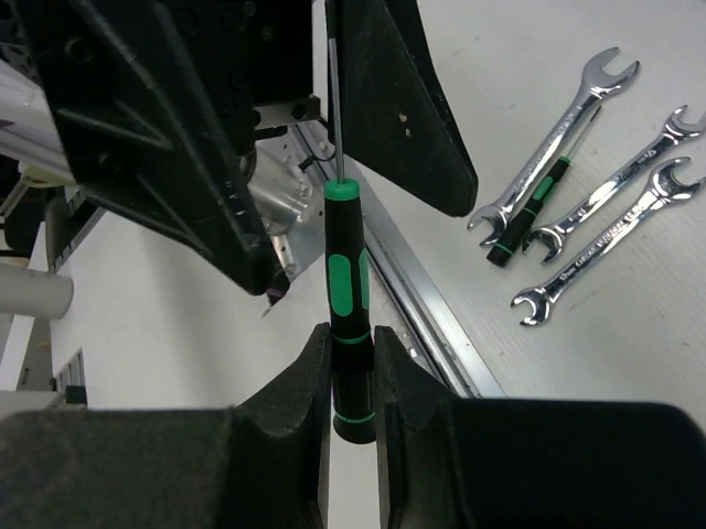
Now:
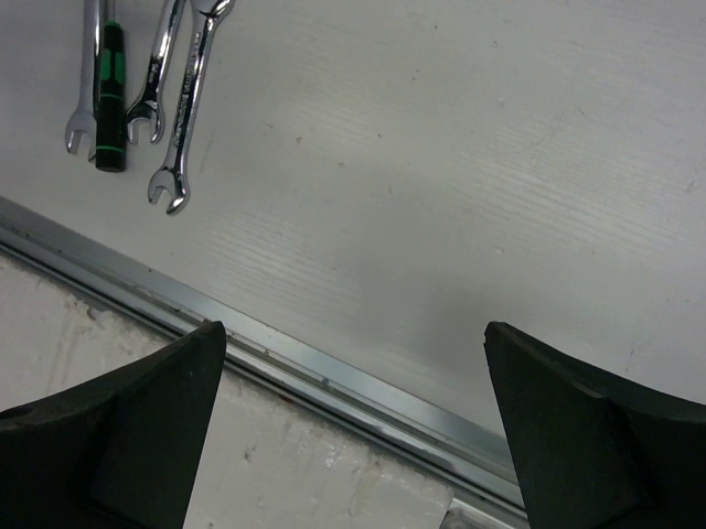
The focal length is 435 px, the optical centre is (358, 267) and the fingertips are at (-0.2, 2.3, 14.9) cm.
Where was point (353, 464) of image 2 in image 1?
out of view
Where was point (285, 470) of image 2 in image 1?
out of view
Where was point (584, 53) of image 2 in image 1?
out of view
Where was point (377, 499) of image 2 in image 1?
out of view
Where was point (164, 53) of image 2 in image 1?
[596, 204]
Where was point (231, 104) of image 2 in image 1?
[634, 277]
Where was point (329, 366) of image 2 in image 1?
out of view
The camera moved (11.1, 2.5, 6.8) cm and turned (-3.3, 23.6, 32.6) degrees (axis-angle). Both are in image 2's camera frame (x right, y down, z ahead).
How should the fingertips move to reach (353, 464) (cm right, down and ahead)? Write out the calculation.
In image 1: out of view, so can't triangulate
Depth by eye ≈ 25.3 cm
Right of the camera = (x - centre x) · depth / focal length = (353 - 358) · 25.3 / 435 = -0.3 cm
Down from the camera = (y - centre y) · depth / focal length = (464 - 267) · 25.3 / 435 = 11.5 cm
Offset = (right, down, depth) - fingertips = (-0.3, 11.5, 25.3) - (-0.2, 2.3, 14.9) = (-0.1, 9.2, 10.4) cm
Is that point where the fingertips would close? no
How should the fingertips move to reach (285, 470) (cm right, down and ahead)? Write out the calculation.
In image 1: out of view, so can't triangulate
Depth by eye ≈ 26.4 cm
Right of the camera = (x - centre x) · depth / focal length = (285 - 358) · 26.4 / 435 = -4.4 cm
Down from the camera = (y - centre y) · depth / focal length = (470 - 267) · 26.4 / 435 = 12.3 cm
Offset = (right, down, depth) - fingertips = (-4.4, 12.3, 26.4) - (-0.2, 2.3, 14.9) = (-4.2, 10.0, 11.5) cm
Is that point where the fingertips would close? no
